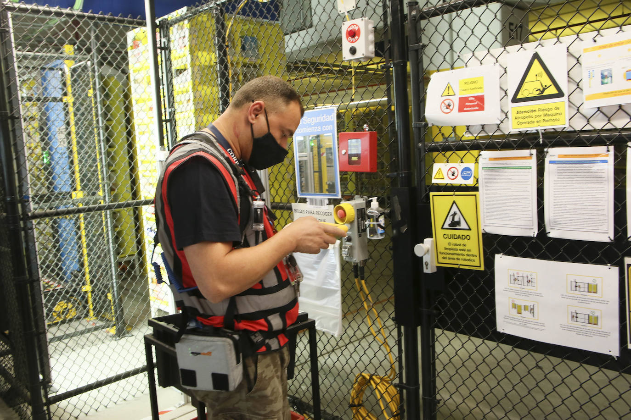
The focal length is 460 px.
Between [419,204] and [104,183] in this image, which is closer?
[419,204]

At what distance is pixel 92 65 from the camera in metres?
4.57

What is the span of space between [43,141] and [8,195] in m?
2.63

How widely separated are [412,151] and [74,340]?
3920mm

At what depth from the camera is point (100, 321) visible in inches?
196

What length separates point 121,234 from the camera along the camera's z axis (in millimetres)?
7430

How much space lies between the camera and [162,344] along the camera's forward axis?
1729 millimetres

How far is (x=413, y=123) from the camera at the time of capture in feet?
6.87

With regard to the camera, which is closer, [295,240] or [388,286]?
[295,240]

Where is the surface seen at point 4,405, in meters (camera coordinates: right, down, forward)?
(-2.24, 1.41, 3.35)

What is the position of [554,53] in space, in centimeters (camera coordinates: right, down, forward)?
(84, -55, 163)

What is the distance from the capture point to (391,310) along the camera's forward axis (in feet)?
16.6

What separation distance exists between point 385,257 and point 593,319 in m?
5.97

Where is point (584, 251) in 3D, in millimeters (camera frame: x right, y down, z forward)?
(963, 147, 1663)

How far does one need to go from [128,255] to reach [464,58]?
6.63 metres

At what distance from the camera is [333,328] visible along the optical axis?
2498 millimetres

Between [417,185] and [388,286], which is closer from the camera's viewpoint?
[417,185]

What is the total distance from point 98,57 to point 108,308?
8.21ft

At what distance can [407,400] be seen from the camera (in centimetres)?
222

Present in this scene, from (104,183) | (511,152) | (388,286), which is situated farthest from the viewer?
(388,286)

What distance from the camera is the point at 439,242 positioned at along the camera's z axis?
2016mm

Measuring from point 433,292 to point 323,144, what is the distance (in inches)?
37.1

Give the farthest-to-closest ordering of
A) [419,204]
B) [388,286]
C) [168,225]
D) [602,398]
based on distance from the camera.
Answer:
[388,286] → [602,398] → [419,204] → [168,225]
